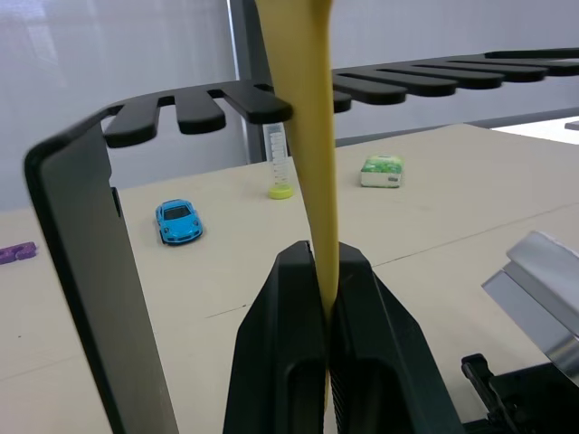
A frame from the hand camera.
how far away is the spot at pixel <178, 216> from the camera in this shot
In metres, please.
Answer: Roughly 0.425 m from the viewpoint.
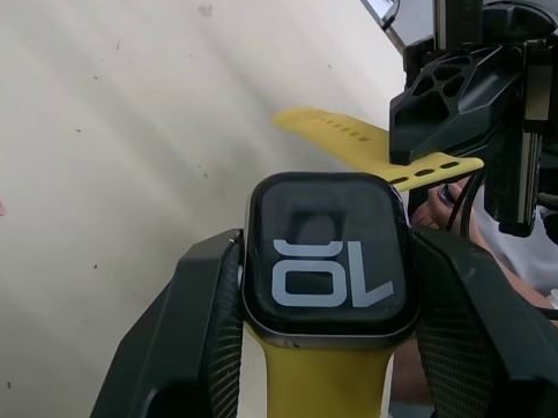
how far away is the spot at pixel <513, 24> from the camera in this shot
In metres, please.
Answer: Roughly 0.157 m from the viewpoint.
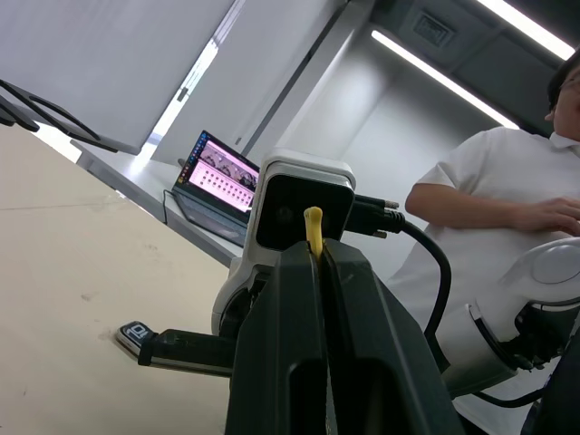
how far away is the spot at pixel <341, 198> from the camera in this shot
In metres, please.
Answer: Roughly 0.164 m from the viewpoint.
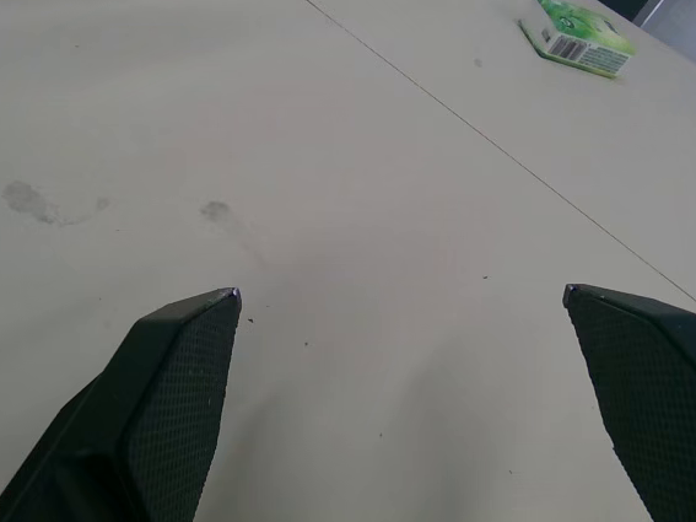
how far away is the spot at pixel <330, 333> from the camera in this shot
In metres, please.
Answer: Roughly 0.146 m from the viewpoint.
